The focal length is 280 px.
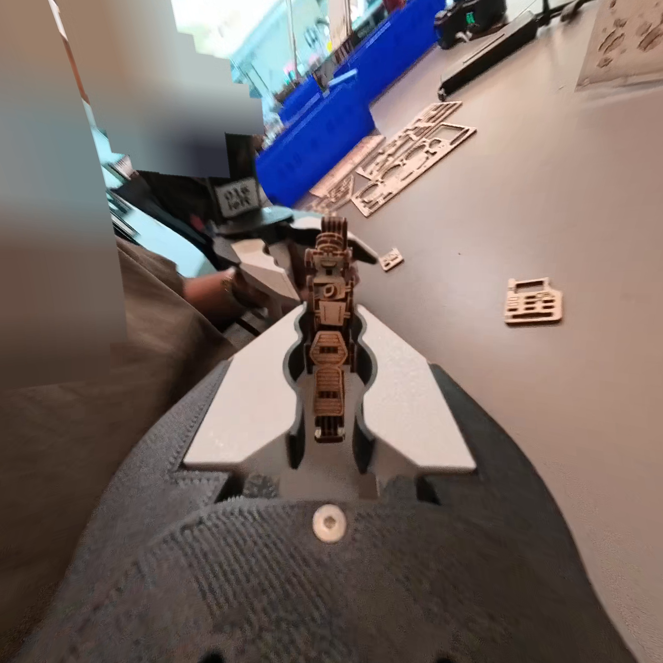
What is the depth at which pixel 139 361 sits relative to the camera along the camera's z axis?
23.7cm

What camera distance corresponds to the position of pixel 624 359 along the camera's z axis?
13.4 cm

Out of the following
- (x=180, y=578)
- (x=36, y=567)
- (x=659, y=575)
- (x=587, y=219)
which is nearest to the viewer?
(x=180, y=578)

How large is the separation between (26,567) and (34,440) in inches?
2.44

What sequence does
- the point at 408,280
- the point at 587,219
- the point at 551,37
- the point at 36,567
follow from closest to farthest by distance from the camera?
the point at 36,567
the point at 587,219
the point at 408,280
the point at 551,37

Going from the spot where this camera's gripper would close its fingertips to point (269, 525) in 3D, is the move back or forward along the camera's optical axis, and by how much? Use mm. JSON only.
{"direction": "back", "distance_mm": 103}

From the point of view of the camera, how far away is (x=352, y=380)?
0.232 m

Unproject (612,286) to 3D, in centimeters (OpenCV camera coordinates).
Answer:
(15.8, -2.5, 15.6)

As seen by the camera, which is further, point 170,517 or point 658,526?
point 658,526

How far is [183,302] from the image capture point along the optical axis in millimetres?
324

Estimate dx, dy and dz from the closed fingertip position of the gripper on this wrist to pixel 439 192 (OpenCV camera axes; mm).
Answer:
(123, -143, 163)

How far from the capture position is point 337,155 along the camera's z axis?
2.035 ft

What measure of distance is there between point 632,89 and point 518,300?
22.6cm

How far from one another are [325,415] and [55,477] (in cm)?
16.4

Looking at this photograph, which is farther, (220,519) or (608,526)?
(608,526)

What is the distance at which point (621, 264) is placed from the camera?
0.159 metres

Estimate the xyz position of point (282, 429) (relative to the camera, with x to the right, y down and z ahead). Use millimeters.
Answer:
(-13, 25, 71)

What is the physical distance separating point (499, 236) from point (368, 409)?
0.220 metres

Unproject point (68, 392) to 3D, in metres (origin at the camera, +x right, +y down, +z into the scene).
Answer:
(-0.174, 0.040, 0.184)

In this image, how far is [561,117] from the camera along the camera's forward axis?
0.264 m

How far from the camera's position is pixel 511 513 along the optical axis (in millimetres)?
55

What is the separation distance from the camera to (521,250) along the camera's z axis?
20.6cm

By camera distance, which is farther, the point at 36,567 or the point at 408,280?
the point at 408,280

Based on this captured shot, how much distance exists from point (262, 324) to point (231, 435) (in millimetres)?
314

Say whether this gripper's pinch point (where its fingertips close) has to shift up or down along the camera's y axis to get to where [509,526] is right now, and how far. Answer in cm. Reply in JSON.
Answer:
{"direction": "down", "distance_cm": 5.2}

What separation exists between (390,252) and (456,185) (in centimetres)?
10.5

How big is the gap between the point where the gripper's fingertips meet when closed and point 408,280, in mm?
137
